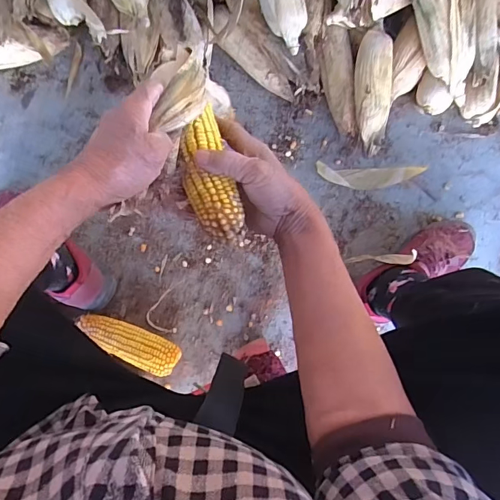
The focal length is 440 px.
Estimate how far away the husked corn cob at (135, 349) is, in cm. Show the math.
Endpoints: (79, 317), (175, 365)
Real size ≈ 17.3 cm
Size in pixels = √((175 − 79)² + (365 − 317)²) = 107 px
Depth = focal length × real size ÷ size in pixels = 440 × 17.3 ÷ 107 = 71.1 cm
